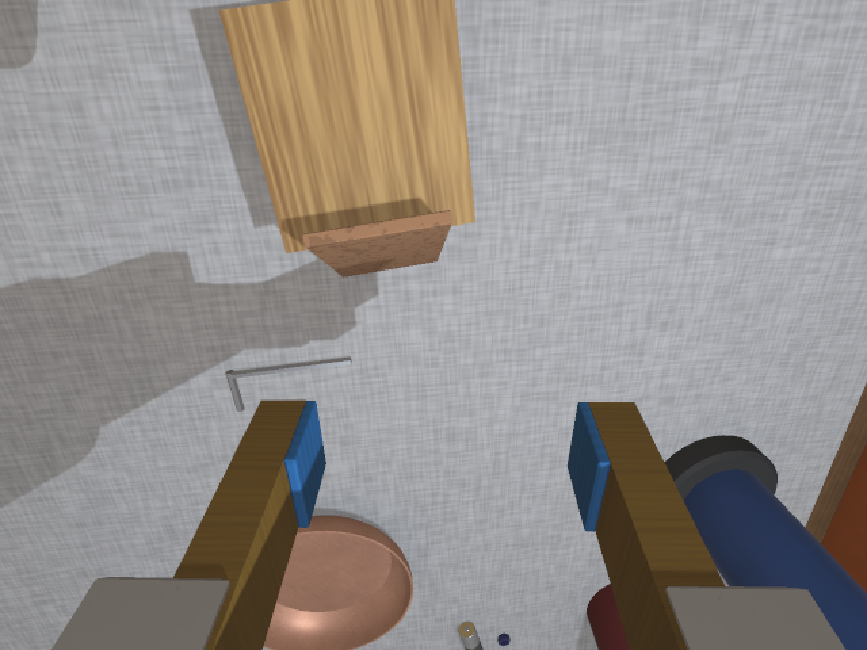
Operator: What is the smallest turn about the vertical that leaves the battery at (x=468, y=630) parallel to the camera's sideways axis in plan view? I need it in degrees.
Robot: Approx. 75 degrees
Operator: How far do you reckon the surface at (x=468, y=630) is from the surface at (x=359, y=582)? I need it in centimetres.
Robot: Approx. 10.9 centimetres
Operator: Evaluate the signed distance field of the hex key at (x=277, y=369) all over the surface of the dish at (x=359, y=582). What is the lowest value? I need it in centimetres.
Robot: Approx. 8.5 centimetres
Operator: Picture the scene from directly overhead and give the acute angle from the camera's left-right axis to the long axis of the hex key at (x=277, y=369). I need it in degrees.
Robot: Approx. 4 degrees
